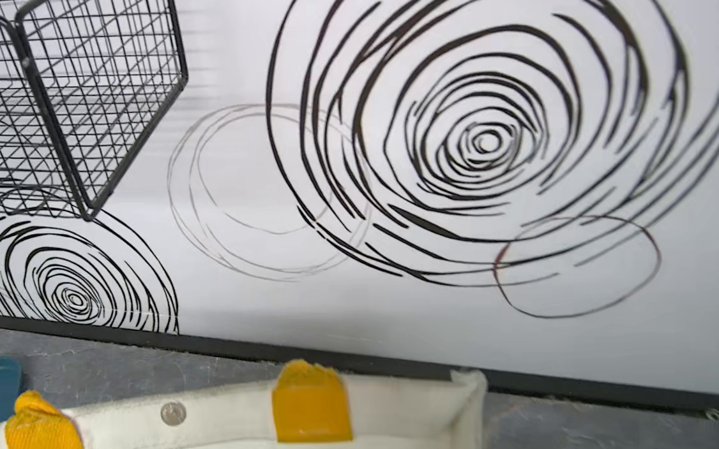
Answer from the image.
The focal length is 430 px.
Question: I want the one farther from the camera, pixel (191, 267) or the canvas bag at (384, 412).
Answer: Pixel (191, 267).

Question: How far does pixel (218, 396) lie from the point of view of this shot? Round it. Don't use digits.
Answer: Twenty-one centimetres.

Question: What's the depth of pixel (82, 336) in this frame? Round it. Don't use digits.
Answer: Fifty centimetres.

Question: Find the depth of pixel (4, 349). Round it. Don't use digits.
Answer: Forty-five centimetres.

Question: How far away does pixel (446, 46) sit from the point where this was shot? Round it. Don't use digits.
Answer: Thirty-three centimetres.

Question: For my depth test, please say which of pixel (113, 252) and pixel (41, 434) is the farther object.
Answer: Pixel (113, 252).

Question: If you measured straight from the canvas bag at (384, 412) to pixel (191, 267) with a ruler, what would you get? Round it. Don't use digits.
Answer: Thirty-two centimetres.

